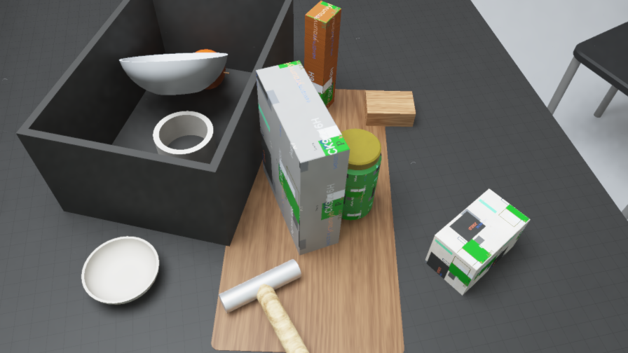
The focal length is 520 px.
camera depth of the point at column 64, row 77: 71.0cm
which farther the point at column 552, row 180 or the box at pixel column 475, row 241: The point at column 552, row 180
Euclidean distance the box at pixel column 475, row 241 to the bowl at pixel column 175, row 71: 48.1cm
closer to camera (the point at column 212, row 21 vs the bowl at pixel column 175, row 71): The bowl at pixel column 175, row 71
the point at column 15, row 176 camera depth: 81.7cm
